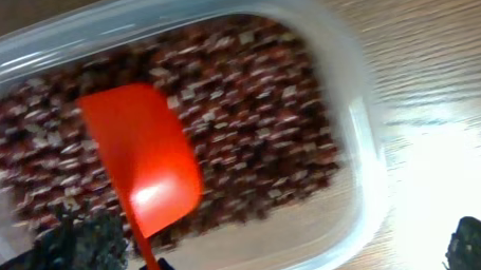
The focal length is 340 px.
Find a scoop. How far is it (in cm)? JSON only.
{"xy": [145, 153], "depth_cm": 12.1}
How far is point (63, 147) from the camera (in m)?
0.13
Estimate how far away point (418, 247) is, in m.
0.23
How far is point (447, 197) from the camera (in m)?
0.22
